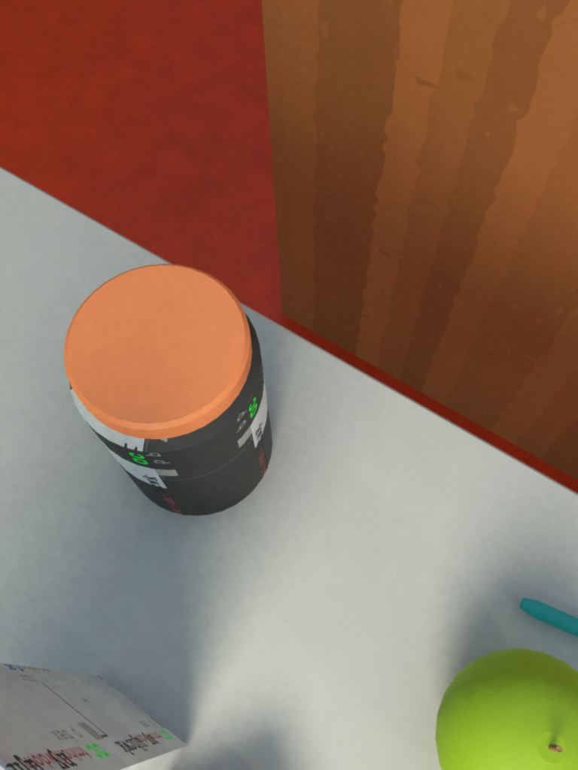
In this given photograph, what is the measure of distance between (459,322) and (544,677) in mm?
749

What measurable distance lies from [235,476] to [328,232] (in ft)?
2.334

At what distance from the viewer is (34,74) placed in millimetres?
1609

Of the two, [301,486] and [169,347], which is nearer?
[169,347]

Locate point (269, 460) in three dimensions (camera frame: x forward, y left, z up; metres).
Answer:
(0.415, 0.012, -0.044)

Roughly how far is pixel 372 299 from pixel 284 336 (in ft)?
2.184

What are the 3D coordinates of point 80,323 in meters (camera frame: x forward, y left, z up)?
(0.306, 0.090, 0.026)

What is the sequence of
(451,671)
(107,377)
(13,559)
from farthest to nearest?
(13,559)
(451,671)
(107,377)

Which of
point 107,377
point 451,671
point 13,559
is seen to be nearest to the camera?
point 107,377

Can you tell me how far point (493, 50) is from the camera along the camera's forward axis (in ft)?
2.070

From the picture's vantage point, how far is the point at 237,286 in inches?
53.81

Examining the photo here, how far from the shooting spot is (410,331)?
1114 millimetres

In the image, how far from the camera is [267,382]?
0.446 m

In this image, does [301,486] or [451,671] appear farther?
[301,486]

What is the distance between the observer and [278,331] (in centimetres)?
46.0

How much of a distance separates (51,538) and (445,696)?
231mm

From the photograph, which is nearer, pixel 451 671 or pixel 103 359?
pixel 103 359

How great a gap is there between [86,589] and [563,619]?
25.9 centimetres

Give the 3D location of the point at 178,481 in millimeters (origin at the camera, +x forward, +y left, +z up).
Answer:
(343, 53, -47)

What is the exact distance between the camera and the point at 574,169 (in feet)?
2.245

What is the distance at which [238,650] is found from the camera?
15.02 inches

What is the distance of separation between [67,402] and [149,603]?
0.445 feet

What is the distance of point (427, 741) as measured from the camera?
0.362 metres
